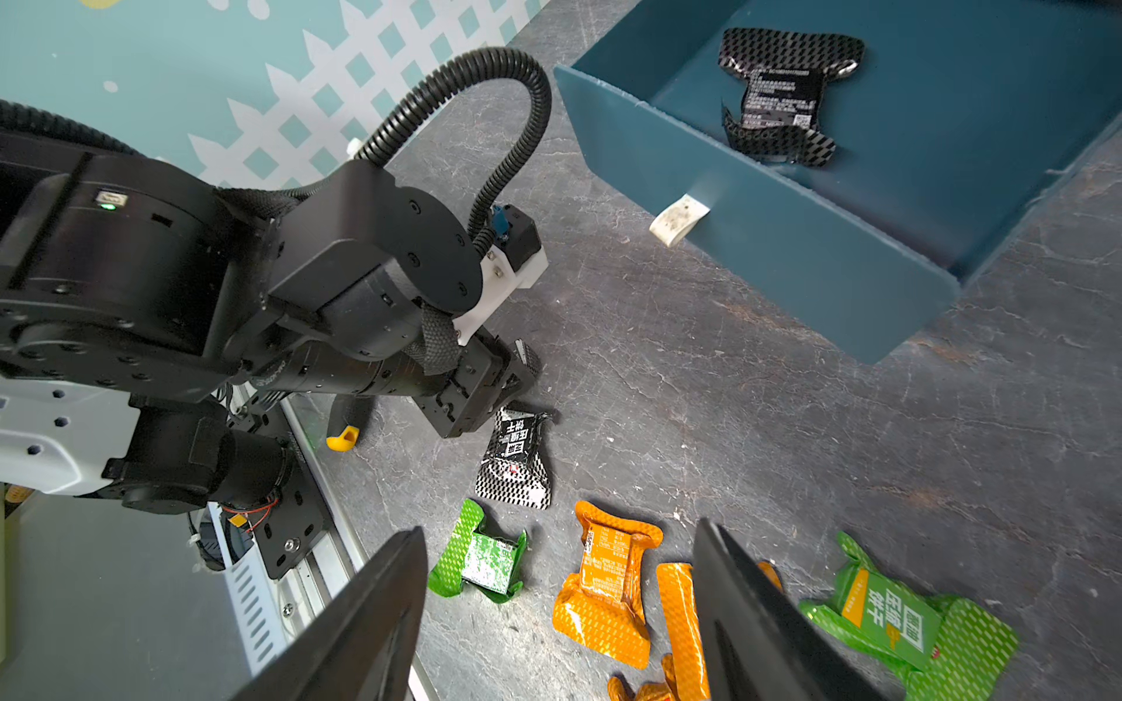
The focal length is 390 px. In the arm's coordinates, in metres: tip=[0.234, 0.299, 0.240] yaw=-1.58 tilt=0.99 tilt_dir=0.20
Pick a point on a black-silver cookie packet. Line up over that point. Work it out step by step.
Black-silver cookie packet: pixel (512, 478)
Where the gripper would land: (643, 566)
Offset right in the picture ≈ -0.106 m
Offset up in the picture ≈ 0.061 m
Picture right, in the arm's axes = (cos(yaw), sin(yaw)) = (cos(-1.58), sin(-1.58)) = (-0.009, -1.000)
Picture up, in the arm's axes = (-sin(yaw), cos(yaw)) = (1.000, -0.009)
Move = offset right * picture right + offset up * picture up = -0.106 * (-0.009, -1.000) + 0.061 * (1.000, -0.009) = (0.062, 0.105) m
Target = tip + move = (0.234, 0.299) + (0.062, 0.105) = (0.296, 0.404) m
Distance to move = sqrt(0.062^2 + 0.105^2) = 0.122 m
Lined up before moving (within 0.02 m)? 0.122 >= 0.02, so no
